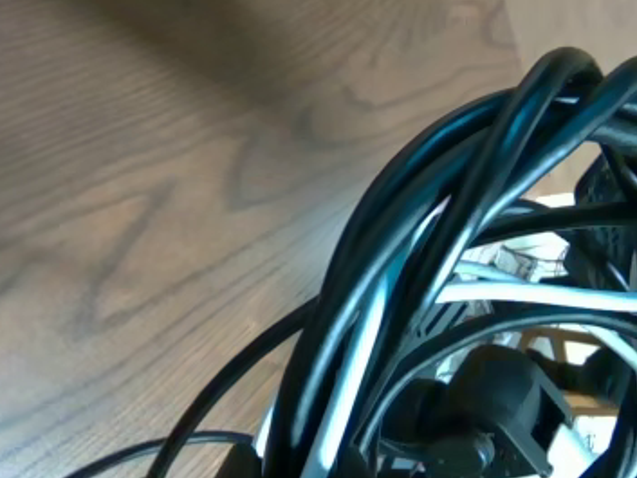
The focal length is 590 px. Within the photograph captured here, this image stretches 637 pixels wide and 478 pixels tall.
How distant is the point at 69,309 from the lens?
12.77 inches

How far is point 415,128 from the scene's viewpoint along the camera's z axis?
60.9 centimetres

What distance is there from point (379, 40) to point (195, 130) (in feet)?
0.820

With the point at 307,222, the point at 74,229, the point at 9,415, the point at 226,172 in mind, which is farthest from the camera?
the point at 307,222

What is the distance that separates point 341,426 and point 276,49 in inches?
16.56

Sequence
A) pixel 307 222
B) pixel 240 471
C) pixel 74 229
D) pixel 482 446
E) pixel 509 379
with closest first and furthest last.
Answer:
pixel 240 471 < pixel 74 229 < pixel 482 446 < pixel 509 379 < pixel 307 222

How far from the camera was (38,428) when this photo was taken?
306 millimetres

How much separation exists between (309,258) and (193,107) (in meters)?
0.152

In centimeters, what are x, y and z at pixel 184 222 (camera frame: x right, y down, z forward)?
(-8.9, -1.1, 38.8)

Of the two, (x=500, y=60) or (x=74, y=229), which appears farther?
(x=500, y=60)

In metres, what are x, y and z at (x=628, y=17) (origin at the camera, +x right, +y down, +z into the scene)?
(0.370, -0.265, 0.724)

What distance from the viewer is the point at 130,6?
0.367 meters

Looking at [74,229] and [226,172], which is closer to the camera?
[74,229]

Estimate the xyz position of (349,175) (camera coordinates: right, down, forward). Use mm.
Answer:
(26, -55, 522)

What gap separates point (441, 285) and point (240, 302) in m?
0.342

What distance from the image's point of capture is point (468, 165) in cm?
9.3

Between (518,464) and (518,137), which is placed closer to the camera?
(518,137)

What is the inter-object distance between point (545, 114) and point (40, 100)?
29.9cm

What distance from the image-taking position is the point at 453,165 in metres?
0.092

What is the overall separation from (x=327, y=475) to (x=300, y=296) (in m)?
0.388

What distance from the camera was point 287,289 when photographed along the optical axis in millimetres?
457

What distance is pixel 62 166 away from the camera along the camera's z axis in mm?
327

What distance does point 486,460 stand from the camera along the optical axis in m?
0.357
